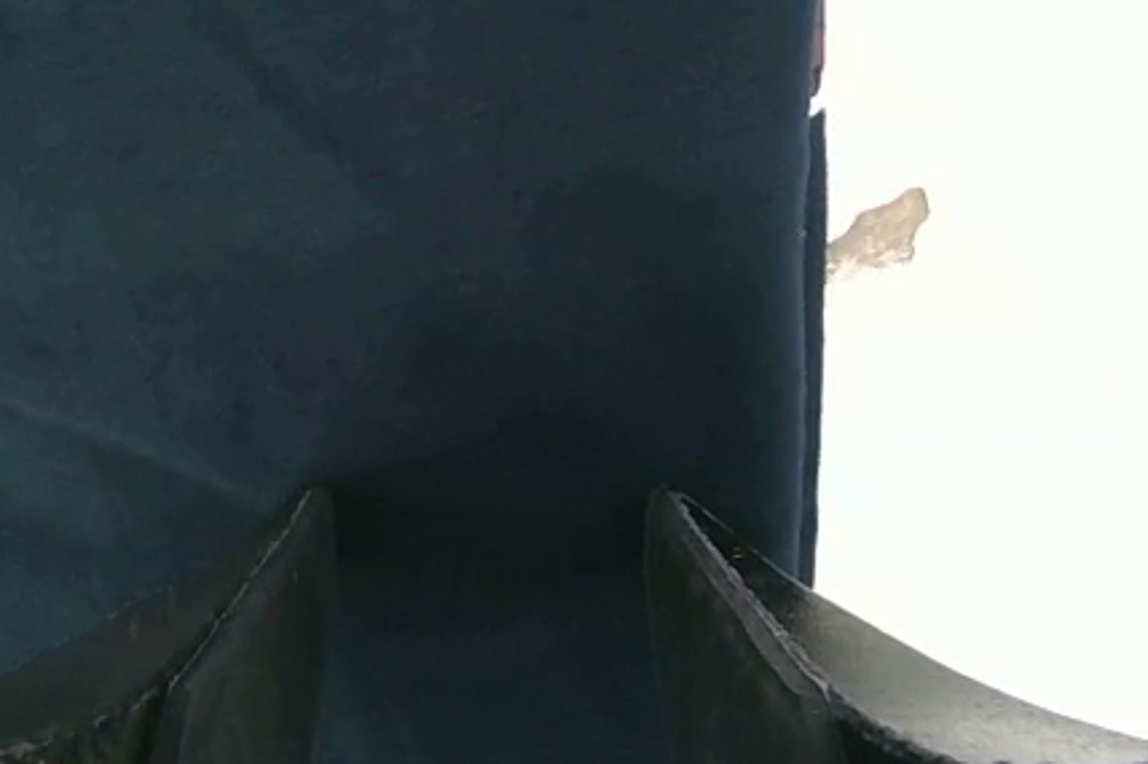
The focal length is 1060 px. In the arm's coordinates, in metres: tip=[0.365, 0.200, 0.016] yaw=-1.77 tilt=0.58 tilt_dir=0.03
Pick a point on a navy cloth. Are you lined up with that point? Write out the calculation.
Navy cloth: at (162, 132)
Spot straight below the gripper: (486, 518)
Error right in the picture ≈ -0.039 m
Error up in the picture ≈ 0.053 m
Picture right, in the arm's axes = (cos(yaw), sin(yaw)) = (cos(-1.77), sin(-1.77)) = (-0.198, -0.980)
Picture up, in the arm's axes = (-sin(yaw), cos(yaw)) = (0.980, -0.198)
Move = error right × picture right + error up × picture up = -0.039 × (-0.198, -0.980) + 0.053 × (0.980, -0.198) = (0.060, 0.028) m
Goal = tip + move = (0.365, 0.200) + (0.060, 0.028) = (0.425, 0.228) m
Length of the move = √(0.060² + 0.028²) = 0.066 m
Lined up (within 0.02 m)? 0.066 ≥ 0.02, so no
